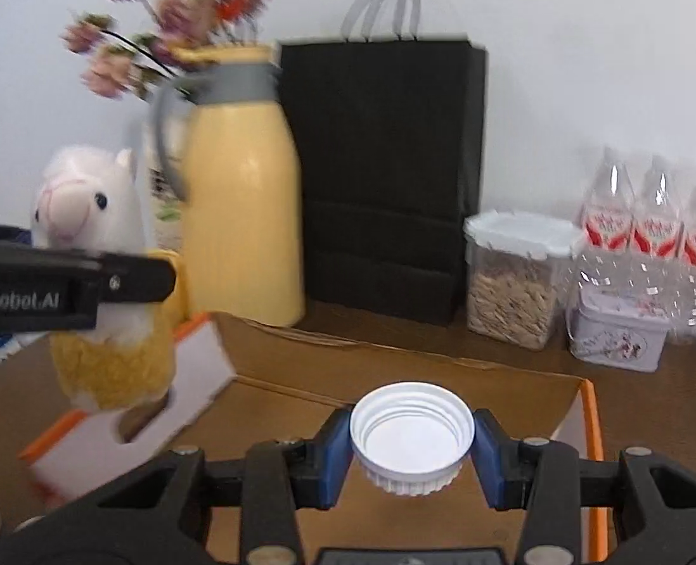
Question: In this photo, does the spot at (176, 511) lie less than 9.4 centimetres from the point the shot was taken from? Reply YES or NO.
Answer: YES

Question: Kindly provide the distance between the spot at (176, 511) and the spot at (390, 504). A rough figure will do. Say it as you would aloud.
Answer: twenty-six centimetres

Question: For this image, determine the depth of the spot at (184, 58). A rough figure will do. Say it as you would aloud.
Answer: forty-one centimetres

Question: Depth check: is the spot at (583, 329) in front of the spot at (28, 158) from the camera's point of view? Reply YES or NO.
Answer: YES

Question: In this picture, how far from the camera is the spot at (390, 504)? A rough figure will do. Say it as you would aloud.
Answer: thirty centimetres

